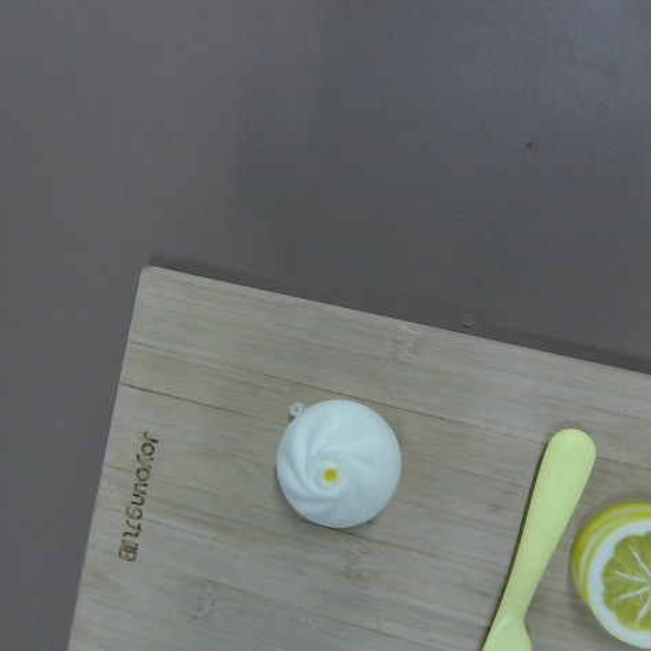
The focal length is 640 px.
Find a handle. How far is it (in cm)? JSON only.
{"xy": [564, 472], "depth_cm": 29.6}
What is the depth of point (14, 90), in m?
0.363
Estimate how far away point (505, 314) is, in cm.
32.2
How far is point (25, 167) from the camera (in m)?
0.363
